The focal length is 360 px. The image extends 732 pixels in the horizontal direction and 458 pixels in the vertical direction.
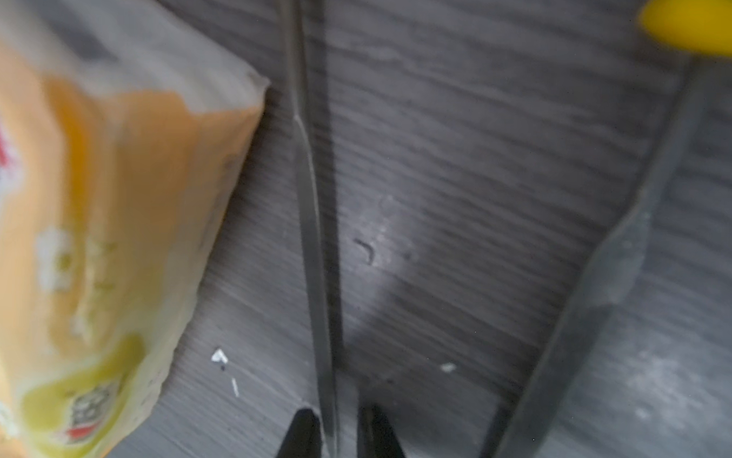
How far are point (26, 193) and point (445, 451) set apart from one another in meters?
0.09

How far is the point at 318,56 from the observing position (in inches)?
2.47

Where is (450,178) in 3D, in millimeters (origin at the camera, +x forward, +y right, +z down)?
(64, 14, -8)

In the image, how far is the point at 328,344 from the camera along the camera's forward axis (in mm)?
84

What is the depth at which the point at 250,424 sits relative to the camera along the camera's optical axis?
0.357ft

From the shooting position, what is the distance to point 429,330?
7.6 cm

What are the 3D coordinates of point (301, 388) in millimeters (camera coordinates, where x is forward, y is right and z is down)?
(96, -18, 40)

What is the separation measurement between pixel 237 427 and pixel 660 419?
0.344 feet

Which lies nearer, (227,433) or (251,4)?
(251,4)

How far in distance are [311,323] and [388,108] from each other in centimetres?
4.8

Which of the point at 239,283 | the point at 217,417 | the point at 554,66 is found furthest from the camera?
the point at 217,417

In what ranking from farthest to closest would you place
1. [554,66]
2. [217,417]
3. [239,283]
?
[217,417] → [239,283] → [554,66]

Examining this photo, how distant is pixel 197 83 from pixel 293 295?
0.05 meters

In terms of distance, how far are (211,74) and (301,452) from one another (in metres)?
0.07

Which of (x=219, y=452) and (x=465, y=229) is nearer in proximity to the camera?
(x=465, y=229)

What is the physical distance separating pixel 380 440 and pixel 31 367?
0.07 metres

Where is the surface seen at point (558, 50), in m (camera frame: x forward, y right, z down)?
(0.053, 0.026, -0.023)

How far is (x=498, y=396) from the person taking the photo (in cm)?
7.7

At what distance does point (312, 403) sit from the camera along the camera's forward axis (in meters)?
0.10

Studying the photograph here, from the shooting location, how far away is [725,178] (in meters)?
0.05

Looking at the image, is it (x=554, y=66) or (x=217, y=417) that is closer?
(x=554, y=66)

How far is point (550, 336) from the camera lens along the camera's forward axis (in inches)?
2.72

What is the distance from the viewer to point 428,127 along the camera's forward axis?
62mm
